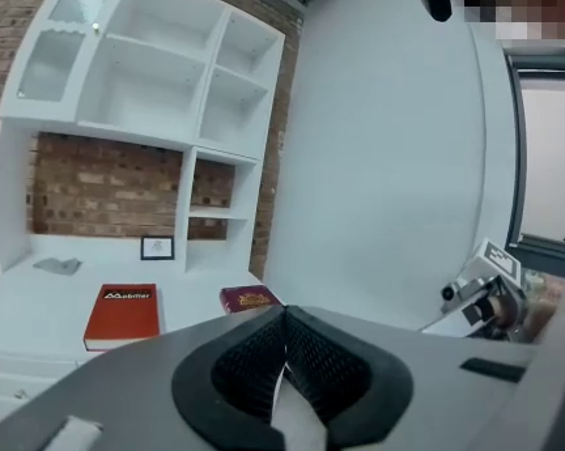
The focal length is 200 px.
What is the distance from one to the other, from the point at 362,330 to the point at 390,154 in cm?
79.7

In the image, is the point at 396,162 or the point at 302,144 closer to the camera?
the point at 396,162

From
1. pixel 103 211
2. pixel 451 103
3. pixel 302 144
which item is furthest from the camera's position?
pixel 302 144

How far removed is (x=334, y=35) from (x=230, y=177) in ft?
3.468

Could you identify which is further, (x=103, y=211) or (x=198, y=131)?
(x=103, y=211)

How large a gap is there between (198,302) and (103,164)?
2.409ft

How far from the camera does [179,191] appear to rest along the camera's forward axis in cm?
80.1

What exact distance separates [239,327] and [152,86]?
1025 millimetres

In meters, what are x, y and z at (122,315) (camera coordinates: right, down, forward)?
(-0.388, 0.227, 0.389)

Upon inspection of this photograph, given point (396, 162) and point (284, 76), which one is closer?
point (396, 162)

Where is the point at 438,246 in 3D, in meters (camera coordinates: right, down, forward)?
(0.523, 0.078, 0.567)

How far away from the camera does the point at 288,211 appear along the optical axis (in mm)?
1168

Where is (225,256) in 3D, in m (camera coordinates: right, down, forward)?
(-0.292, 0.164, 0.999)

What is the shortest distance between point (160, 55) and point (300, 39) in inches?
42.99

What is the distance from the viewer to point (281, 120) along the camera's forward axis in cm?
117.2

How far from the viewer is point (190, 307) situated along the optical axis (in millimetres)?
549

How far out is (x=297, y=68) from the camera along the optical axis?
1.112m

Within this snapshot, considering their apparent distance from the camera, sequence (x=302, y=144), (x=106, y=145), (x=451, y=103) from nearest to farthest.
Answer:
1. (x=451, y=103)
2. (x=106, y=145)
3. (x=302, y=144)

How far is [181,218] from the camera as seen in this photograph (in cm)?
74.0

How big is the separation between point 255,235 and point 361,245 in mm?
677

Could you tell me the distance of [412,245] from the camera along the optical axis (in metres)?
0.638

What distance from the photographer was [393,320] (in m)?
0.683

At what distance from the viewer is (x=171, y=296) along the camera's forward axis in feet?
1.905
